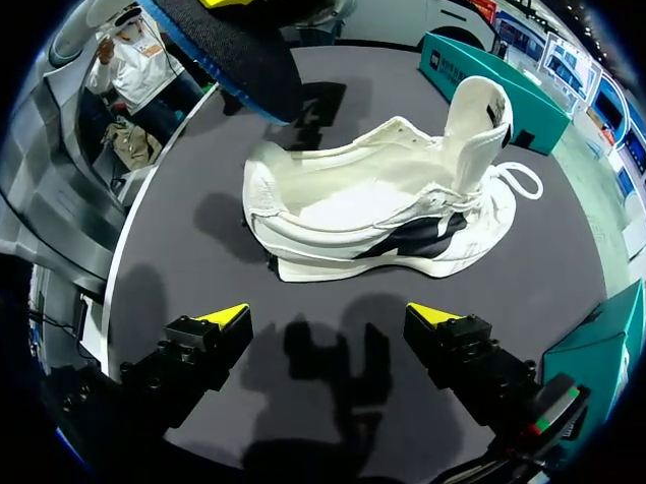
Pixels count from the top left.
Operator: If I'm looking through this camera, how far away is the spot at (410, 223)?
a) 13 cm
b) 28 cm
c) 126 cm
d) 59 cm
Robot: a
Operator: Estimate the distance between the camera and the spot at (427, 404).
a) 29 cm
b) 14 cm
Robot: b
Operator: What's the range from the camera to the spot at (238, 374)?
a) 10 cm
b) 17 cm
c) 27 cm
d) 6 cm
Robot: b
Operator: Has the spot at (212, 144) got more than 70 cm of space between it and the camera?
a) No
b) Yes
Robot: a
